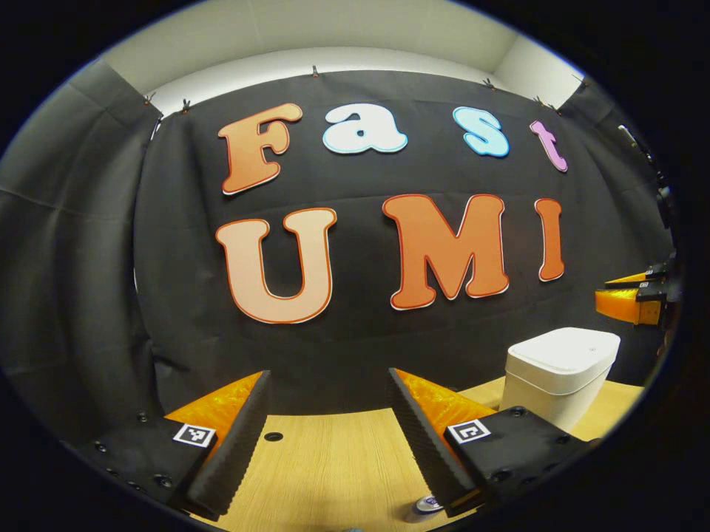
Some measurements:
- distance camera the spot at pixel x=315, y=383
Answer in cm. Digits only.
= 49.3
- farther from camera: the spot at pixel x=309, y=261 or the spot at pixel x=470, y=410?
= spot at pixel x=309, y=261
- What's the distance to the spot at pixel x=338, y=197 from the camera position, in cm? Digits only.
= 50.6
- What distance is the spot at pixel x=151, y=152 from the camera at, in cm? Digits only.
= 46.4
- What is the distance between the camera and the spot at pixel x=367, y=128, in cm? Digits only.
= 52.6
- Say the depth of the spot at pixel x=200, y=284. Answer in cm. Digits only.
= 47.6
